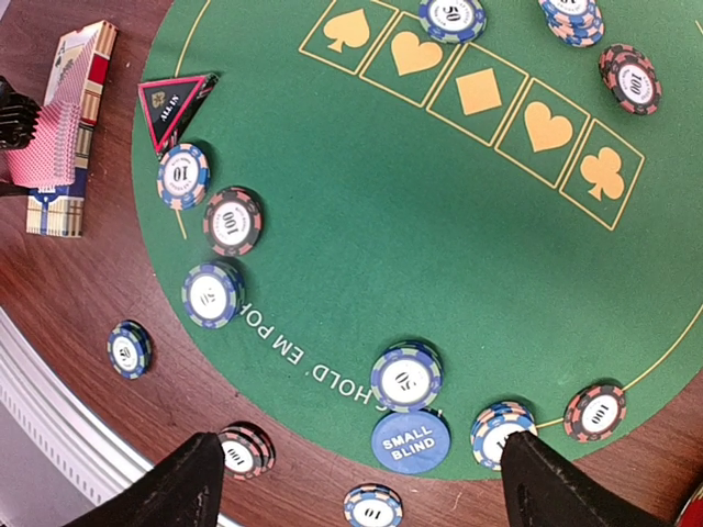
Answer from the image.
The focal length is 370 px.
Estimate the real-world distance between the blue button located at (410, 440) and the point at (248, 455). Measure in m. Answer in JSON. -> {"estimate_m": 0.110}
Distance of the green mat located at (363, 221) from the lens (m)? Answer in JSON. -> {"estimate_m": 0.210}
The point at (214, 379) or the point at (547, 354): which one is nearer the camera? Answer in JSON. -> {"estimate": "point at (547, 354)"}
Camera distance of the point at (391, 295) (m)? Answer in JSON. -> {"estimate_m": 0.210}
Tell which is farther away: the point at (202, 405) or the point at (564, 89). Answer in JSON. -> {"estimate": "point at (202, 405)"}
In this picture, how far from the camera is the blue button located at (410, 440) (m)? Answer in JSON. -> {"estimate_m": 0.209}
